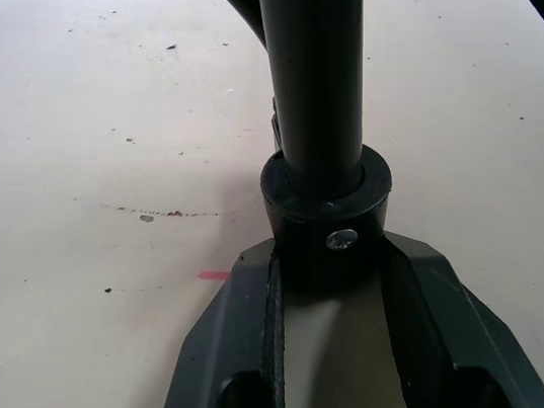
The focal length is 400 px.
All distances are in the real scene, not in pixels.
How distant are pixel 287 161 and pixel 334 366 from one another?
1.82 inches

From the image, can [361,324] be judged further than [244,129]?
No

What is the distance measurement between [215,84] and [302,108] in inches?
3.92

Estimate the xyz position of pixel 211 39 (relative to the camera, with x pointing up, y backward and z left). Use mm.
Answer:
(73, -180, 27)

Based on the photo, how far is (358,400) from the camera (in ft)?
0.27

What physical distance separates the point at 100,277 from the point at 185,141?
54 mm

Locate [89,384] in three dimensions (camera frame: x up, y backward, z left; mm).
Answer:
(-39, -88, 39)

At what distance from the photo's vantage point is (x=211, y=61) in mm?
170

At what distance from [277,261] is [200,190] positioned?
46 millimetres

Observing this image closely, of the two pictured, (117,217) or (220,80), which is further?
(220,80)

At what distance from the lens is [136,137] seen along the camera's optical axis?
5.49 inches

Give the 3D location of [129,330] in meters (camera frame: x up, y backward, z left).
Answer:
(-0.030, -0.095, 0.033)

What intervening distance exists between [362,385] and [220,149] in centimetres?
8.3

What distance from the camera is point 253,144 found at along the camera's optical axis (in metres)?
0.13

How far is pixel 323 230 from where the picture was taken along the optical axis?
0.08 meters

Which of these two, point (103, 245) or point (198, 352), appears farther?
point (103, 245)

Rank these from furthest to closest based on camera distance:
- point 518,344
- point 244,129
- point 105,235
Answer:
point 244,129
point 105,235
point 518,344

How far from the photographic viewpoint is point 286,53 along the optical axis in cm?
6.3

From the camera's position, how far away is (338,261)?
8.5cm

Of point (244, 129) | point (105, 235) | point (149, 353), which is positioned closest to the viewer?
point (149, 353)

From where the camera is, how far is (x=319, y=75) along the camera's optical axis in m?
0.06

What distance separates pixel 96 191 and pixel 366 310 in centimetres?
8.6

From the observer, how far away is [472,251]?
10.3 cm
